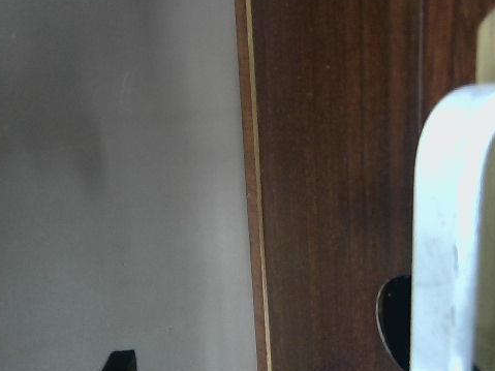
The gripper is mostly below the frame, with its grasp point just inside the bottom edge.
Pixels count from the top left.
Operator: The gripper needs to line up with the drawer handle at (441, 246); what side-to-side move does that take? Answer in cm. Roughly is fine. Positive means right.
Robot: 3
